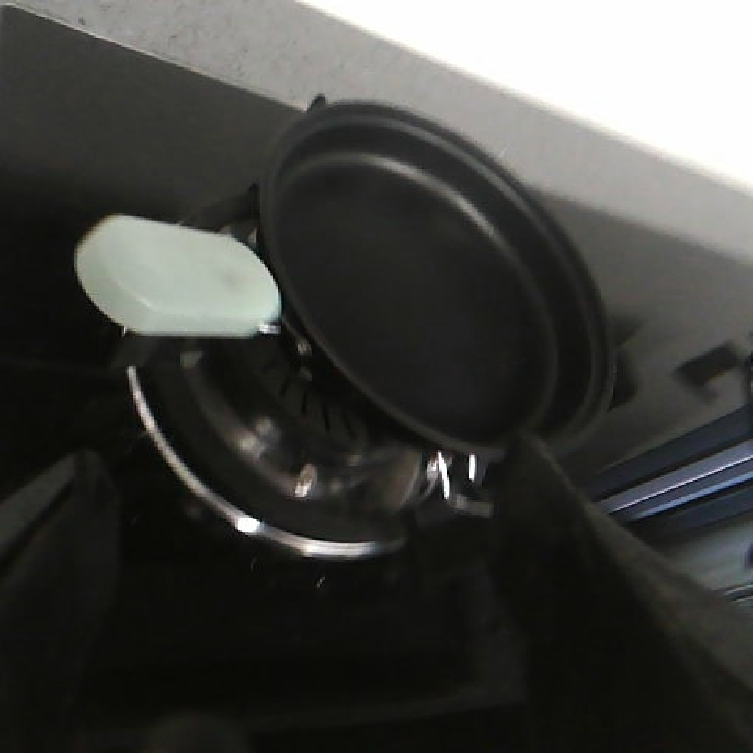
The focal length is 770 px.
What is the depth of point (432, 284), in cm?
32.8
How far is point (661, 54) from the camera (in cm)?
58.6
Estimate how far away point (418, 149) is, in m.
0.349
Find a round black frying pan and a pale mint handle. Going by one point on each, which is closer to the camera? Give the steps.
Round black frying pan: pixel (430, 278), depth ≈ 32.9 cm
Pale mint handle: pixel (162, 278), depth ≈ 20.3 cm
Compare the depths: 20.3 < 32.9
Closer: pale mint handle
